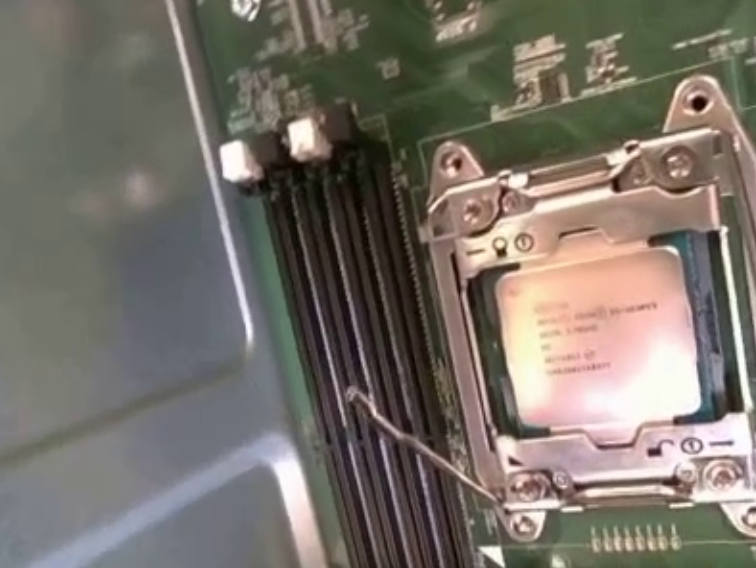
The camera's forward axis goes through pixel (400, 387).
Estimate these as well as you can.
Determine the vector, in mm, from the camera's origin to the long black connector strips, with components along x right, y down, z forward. (-10, -7, 204)
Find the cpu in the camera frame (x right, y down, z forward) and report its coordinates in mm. (43, -10, 171)
